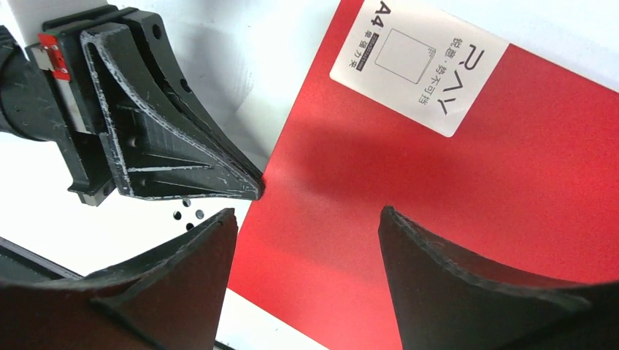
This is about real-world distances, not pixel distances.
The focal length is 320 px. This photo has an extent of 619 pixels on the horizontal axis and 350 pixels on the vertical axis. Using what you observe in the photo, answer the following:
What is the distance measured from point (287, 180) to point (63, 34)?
0.459ft

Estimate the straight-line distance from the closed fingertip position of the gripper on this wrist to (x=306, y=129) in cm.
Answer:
7.7

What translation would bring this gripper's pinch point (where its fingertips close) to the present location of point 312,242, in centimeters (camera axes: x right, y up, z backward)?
(0.5, -3.0, -7.2)

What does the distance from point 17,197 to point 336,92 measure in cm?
36.8

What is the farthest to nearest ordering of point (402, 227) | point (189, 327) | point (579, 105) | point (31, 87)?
point (579, 105)
point (31, 87)
point (402, 227)
point (189, 327)

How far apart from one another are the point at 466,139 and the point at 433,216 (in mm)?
52

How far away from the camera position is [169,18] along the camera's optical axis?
9.98 inches

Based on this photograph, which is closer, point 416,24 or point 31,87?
point 31,87

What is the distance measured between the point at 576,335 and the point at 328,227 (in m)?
0.18

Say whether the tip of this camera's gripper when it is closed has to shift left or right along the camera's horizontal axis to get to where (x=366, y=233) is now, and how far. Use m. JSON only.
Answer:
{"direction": "right", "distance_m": 0.041}

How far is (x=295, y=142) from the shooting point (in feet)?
0.70

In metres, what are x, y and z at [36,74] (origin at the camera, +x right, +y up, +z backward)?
(-0.126, 0.046, -0.145)

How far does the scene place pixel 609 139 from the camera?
170mm

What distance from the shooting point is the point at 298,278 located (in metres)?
0.23

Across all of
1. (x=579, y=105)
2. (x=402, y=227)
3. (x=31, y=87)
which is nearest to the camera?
(x=402, y=227)

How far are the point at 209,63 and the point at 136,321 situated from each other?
0.23 m

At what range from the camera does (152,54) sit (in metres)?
0.17

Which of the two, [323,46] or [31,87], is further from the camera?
[323,46]

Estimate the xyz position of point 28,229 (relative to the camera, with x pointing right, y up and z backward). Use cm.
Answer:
(-30.7, -6.0, -34.4)

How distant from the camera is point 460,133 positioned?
0.19 meters

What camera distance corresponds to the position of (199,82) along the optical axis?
0.842ft

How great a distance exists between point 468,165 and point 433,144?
0.03 metres

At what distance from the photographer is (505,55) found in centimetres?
17.6

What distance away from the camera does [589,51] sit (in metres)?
0.19

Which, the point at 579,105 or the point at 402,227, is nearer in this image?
the point at 402,227

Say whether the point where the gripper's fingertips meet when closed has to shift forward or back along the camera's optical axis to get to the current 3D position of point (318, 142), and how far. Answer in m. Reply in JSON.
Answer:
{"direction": "forward", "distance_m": 0.060}

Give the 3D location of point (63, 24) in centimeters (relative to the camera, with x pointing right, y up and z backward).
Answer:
(-11.2, 6.9, -14.4)
